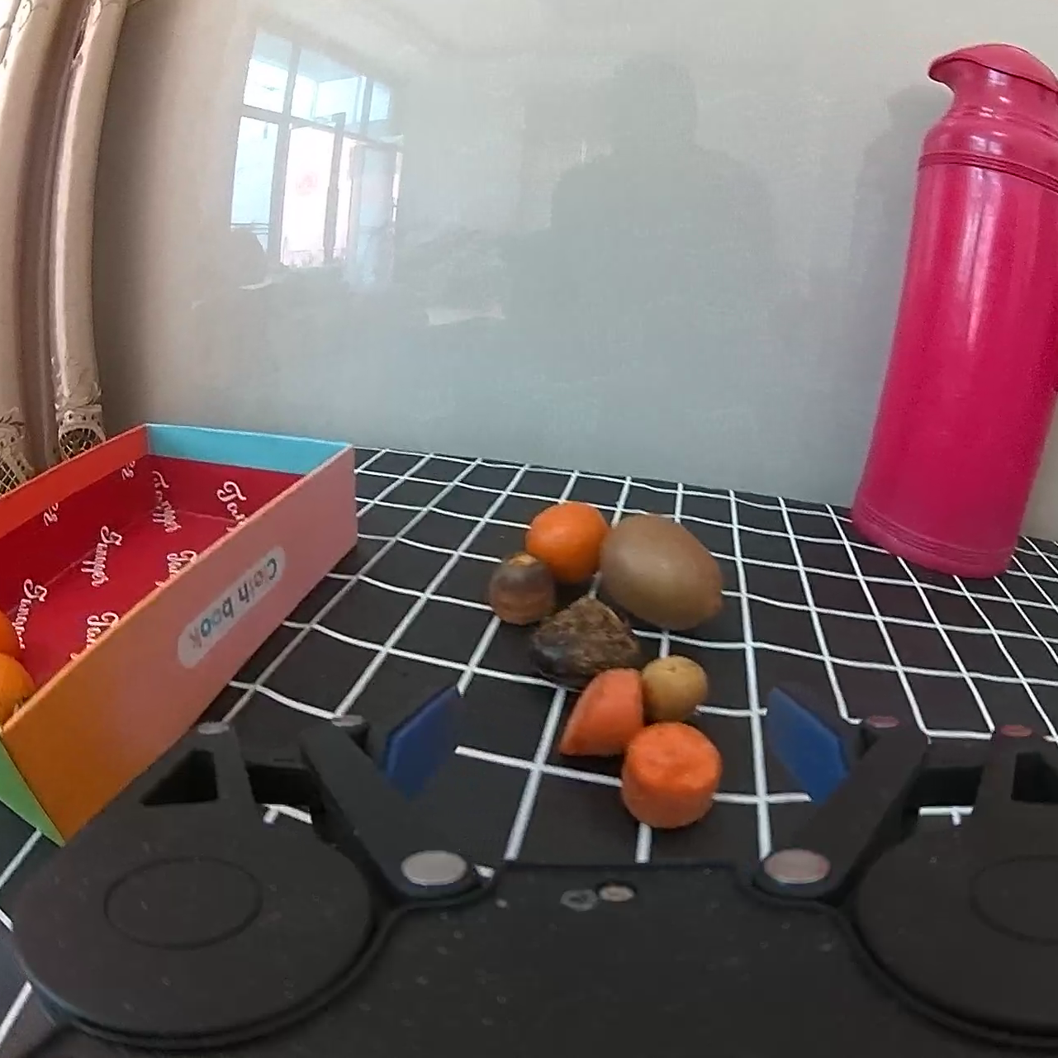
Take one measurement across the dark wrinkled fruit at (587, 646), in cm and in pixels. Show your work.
Actual size ≈ 3.7 cm
Edges: (547, 672), (625, 622)
Apparent size = √((625 - 547)² + (672 - 622)²) = 93 px
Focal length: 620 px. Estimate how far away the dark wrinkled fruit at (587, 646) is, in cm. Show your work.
Depth = focal length × actual size / apparent size = 620 × 3.7 / 93 = 24.7 cm
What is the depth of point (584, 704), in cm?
20.3
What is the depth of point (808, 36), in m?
0.338
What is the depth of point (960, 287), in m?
0.323
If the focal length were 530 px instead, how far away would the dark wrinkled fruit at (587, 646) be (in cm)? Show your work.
Depth = focal length × actual size / apparent size = 530 × 3.7 / 93 = 21.1 cm
